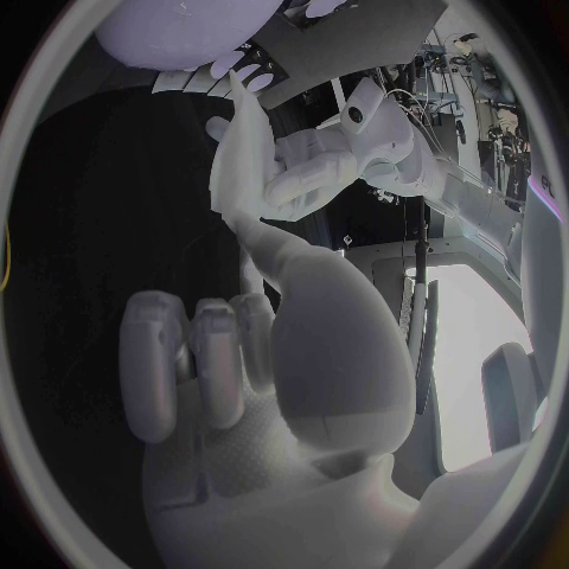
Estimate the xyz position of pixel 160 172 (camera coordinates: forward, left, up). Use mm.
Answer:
(448, 459, 342)

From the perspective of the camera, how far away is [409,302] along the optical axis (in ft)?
1.491

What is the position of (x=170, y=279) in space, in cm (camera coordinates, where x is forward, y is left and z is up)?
(49.7, 40.2, 1.4)

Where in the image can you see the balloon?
[190, 21]

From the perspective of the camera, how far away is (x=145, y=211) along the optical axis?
415 millimetres

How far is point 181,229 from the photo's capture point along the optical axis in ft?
1.792

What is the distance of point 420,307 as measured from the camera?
42.4cm

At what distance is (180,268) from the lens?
53.9 centimetres

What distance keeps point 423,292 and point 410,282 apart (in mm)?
59

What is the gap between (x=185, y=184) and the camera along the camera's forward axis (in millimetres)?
549

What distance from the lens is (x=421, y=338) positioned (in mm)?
384

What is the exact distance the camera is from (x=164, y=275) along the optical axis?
1.563 ft
